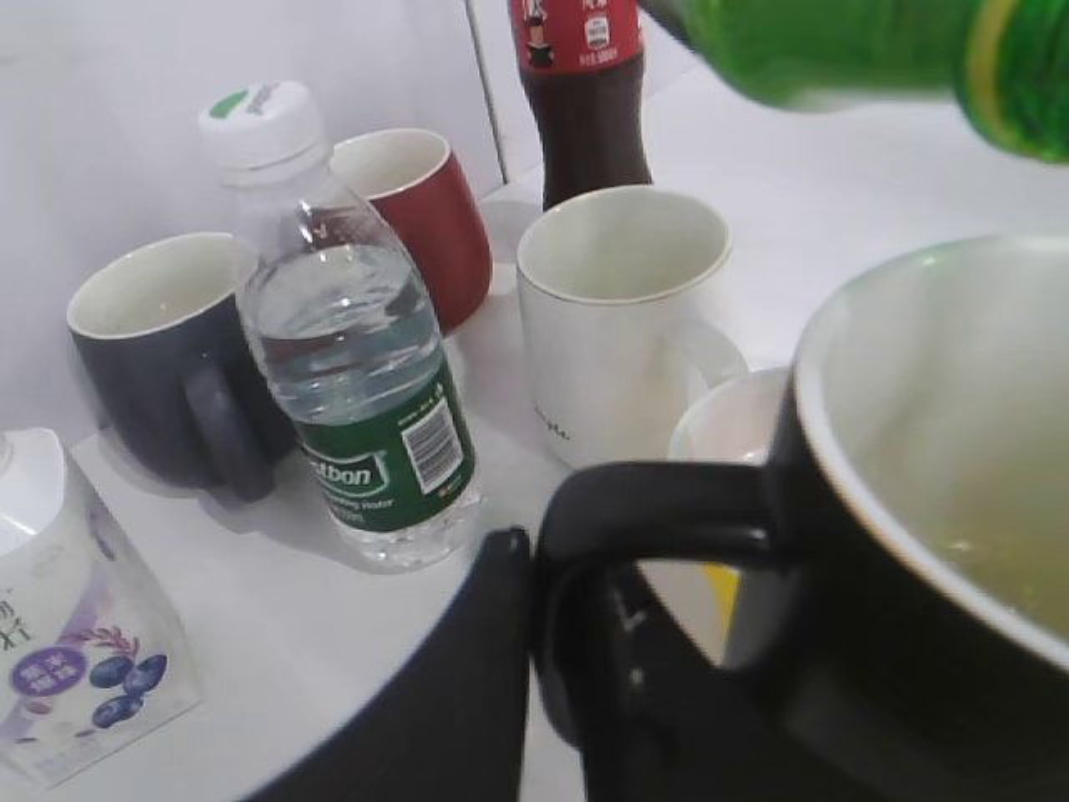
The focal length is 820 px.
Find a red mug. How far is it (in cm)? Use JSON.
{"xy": [416, 199], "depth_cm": 39.1}
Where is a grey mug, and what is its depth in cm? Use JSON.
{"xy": [157, 360], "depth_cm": 31.7}
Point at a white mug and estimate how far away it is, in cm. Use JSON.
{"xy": [618, 318], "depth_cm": 27.8}
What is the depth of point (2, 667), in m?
0.235
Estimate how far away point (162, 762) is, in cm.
26.8
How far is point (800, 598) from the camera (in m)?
0.094
